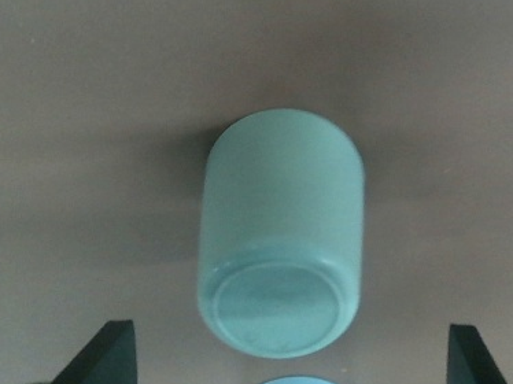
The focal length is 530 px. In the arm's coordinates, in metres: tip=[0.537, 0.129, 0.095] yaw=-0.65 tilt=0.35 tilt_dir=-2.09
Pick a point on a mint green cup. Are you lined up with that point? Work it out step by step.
Mint green cup: at (281, 231)
Going straight down, the gripper lands at: (297, 300)
Offset right in the image ≈ -0.005 m
Offset up in the image ≈ 0.023 m
Image right, in the arm's axes = (cos(yaw), sin(yaw)) = (cos(-0.65), sin(-0.65)) = (0.796, -0.605)
Image up, in the arm's axes = (-sin(yaw), cos(yaw)) = (0.605, 0.796)
Move = offset right × image right + offset up × image up = -0.005 × (0.796, -0.605) + 0.023 × (0.605, 0.796) = (0.010, 0.021) m
New position = tip + move = (0.537, 0.129) + (0.010, 0.021) = (0.547, 0.150) m
Length of the move = √(0.010² + 0.021²) = 0.023 m
Lined up (within 0.02 m)? 0.023 ≥ 0.02, so no
